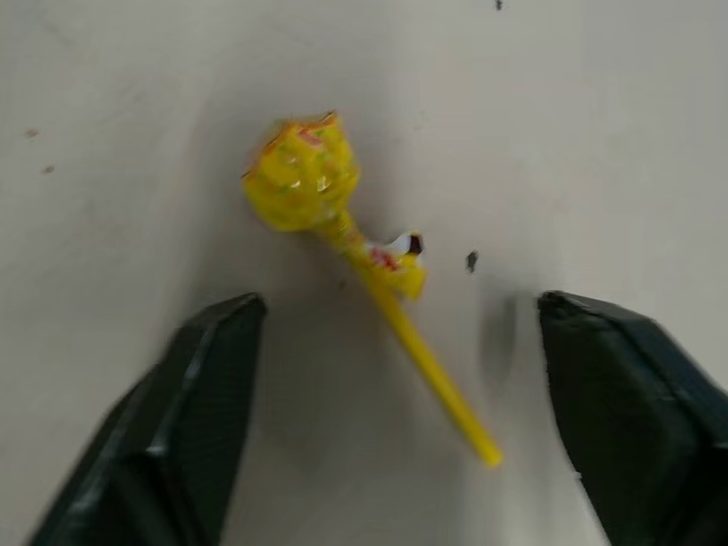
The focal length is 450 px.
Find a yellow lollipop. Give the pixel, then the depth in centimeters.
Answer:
[341, 233], 9.7 centimeters

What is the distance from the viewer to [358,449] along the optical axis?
0.315 ft

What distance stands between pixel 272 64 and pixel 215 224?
0.141ft

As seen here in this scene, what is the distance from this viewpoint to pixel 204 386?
67 millimetres

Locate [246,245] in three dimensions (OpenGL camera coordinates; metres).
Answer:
(-0.025, 0.006, -0.100)

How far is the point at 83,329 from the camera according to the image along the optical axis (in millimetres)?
91

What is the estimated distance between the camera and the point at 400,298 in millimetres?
104

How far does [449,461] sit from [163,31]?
0.119m

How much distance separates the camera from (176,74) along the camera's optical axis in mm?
104

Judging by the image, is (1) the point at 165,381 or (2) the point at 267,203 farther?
(2) the point at 267,203

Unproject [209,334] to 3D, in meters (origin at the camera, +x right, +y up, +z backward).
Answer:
(-0.024, -0.010, -0.072)

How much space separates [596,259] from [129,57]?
12.4 cm

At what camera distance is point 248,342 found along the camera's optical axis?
8.2cm

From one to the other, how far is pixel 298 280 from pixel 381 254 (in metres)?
0.019

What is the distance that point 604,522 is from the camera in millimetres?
75

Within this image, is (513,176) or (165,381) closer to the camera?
(165,381)

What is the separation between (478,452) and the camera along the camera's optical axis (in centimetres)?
9.9
